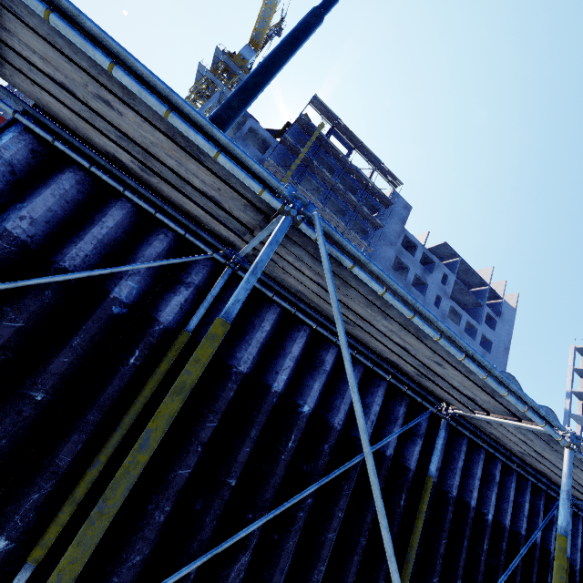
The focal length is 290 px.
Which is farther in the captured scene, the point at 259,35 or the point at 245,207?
the point at 259,35

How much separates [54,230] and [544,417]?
552 cm

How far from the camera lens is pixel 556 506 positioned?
559cm

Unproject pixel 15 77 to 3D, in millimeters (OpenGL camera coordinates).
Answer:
(-2282, 1769, -2414)

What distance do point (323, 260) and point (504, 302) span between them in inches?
2343

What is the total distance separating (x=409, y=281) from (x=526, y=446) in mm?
37591

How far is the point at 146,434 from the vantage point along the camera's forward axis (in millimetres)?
1415

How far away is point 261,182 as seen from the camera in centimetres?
210

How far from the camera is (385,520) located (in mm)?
1904

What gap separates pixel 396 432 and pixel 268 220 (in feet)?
11.4

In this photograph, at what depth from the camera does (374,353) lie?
14.5 feet

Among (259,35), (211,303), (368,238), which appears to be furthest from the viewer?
(259,35)

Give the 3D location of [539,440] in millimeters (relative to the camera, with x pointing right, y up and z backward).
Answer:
(3336, -2002, -3918)

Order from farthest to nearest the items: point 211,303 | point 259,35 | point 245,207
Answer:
point 259,35 > point 211,303 > point 245,207

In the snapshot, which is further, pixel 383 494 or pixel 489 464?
pixel 489 464

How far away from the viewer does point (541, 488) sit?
559cm

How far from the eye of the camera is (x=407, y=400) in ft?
14.4

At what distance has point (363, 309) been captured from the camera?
10.1ft

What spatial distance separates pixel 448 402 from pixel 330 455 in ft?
6.69

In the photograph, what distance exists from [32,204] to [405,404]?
16.7 feet

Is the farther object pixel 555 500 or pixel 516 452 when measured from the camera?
pixel 555 500

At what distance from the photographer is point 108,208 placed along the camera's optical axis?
3006mm

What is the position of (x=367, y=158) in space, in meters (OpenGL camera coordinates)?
(10.17, 17.84, -38.97)
